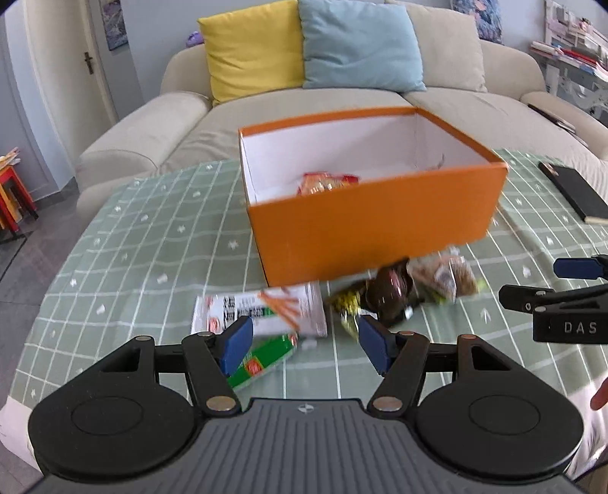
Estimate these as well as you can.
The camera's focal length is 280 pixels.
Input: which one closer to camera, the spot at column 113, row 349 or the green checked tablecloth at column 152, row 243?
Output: The spot at column 113, row 349.
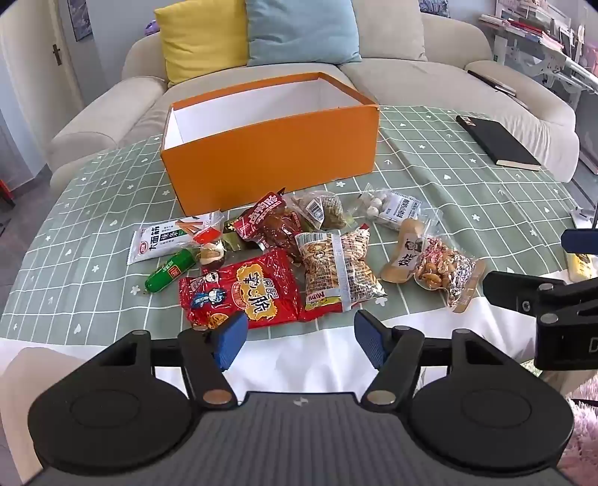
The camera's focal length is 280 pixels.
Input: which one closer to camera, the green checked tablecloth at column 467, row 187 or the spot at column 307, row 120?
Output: The spot at column 307, row 120.
